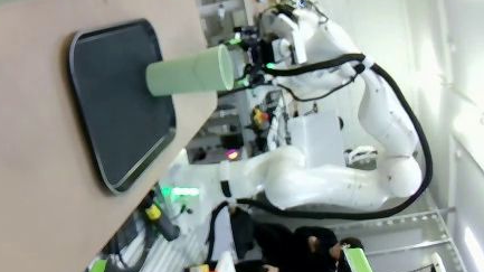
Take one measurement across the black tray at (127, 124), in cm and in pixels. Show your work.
Real size ≈ 26.1 cm
Edge pixels: (107, 28), (141, 173)
Size in the image = sqrt((141 - 107)^2 + (173 - 28)^2) = 149 px
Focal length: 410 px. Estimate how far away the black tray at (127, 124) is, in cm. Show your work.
Depth = focal length * real size / size in the image = 410 * 26.1 / 149 = 71.8 cm
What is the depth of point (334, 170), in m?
1.060
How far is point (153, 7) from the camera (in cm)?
89.3
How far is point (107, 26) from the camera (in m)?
0.650
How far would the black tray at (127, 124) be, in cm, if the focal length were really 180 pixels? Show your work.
Depth = focal length * real size / size in the image = 180 * 26.1 / 149 = 31.5 cm
